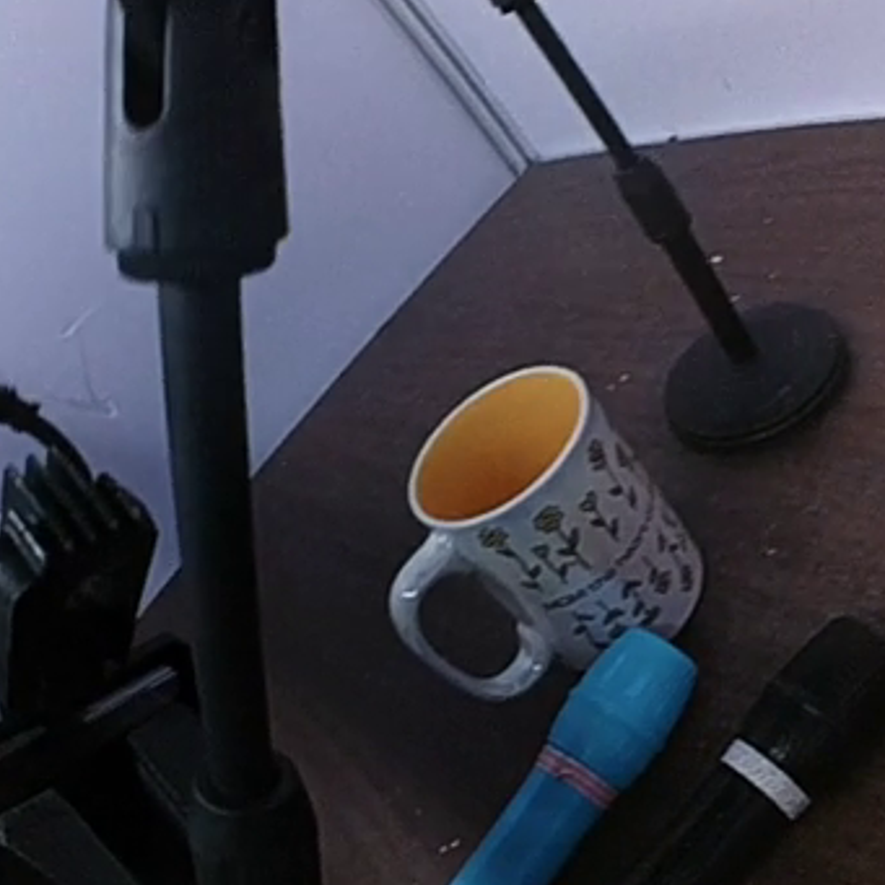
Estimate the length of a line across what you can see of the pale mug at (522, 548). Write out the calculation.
Real size ≈ 12.1 cm
Opposite edges: (399, 635), (640, 467)
Size in pixels = sqrt((640 - 399)^2 + (635 - 467)^2) = 294 px
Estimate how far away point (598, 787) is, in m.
0.335
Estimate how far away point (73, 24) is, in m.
0.664
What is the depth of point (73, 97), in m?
0.683
